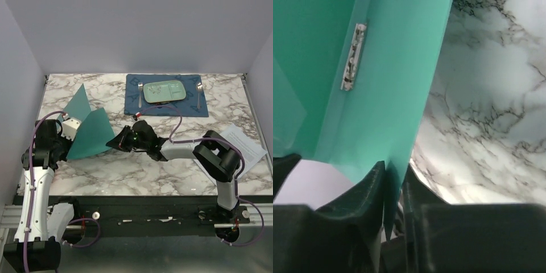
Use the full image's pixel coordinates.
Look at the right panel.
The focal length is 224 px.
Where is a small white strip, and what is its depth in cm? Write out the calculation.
Location: (352, 57)
Opposite edges: (345, 90), (362, 23)
Size in pixels = √((362 - 345)² + (90 - 23)²) = 69 px
Real size ≈ 7.4 cm
Depth = focal length · real size / size in pixels = 224 · 7.4 / 69 = 24.0 cm
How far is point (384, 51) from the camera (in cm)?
18.6
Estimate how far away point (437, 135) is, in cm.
26.7
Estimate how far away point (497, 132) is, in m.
0.18
